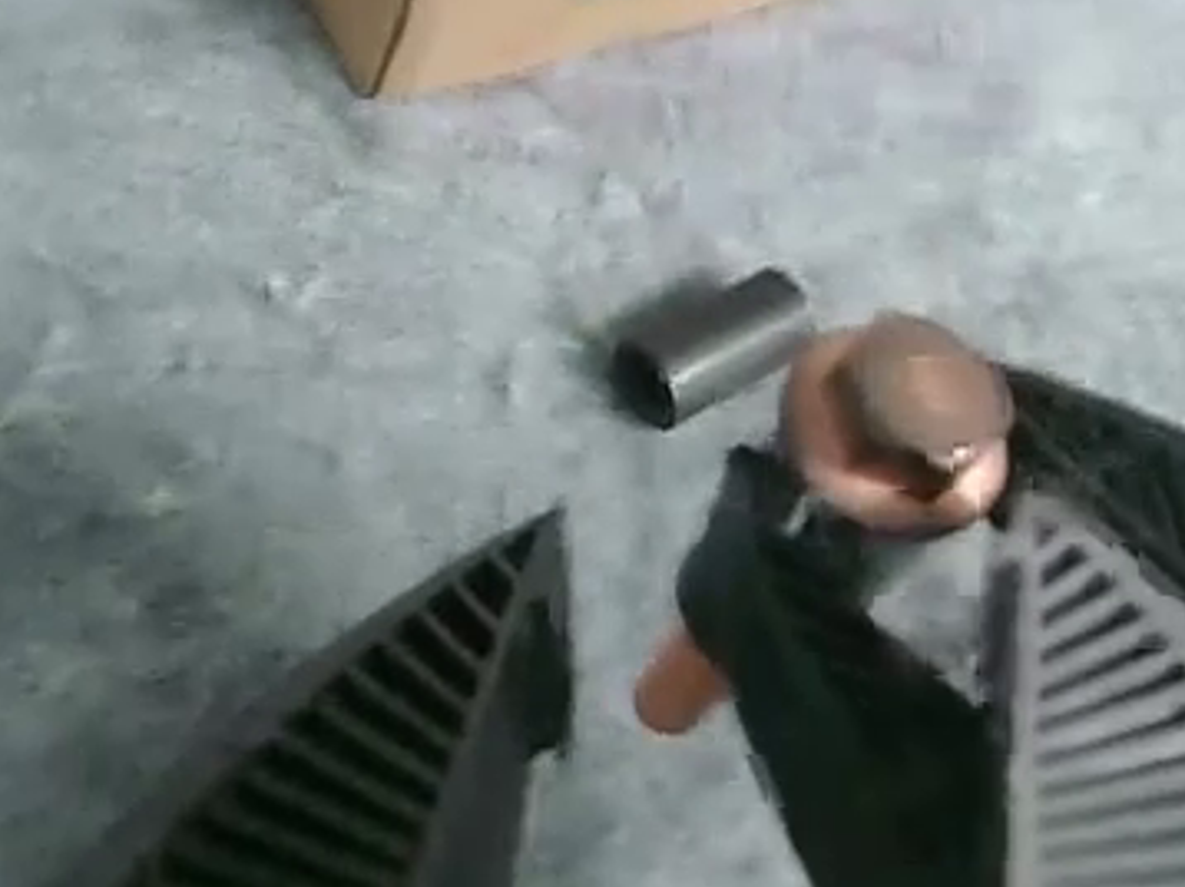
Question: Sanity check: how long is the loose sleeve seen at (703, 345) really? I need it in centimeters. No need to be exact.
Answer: 3 cm

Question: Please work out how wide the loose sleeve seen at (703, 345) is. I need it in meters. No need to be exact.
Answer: 0.02 m

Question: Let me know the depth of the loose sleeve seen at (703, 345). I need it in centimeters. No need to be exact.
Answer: 22 cm

